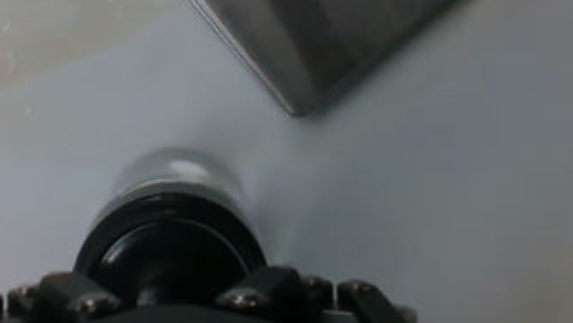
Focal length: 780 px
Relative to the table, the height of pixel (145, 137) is 0.000 m.
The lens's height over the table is 0.360 m.
